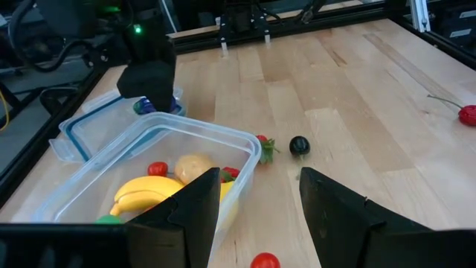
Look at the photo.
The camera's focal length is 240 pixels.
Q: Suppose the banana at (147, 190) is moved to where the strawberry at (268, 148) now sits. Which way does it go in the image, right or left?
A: right
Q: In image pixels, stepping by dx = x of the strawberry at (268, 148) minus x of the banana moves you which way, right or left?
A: right
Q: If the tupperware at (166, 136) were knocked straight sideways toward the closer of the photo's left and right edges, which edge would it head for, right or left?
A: left
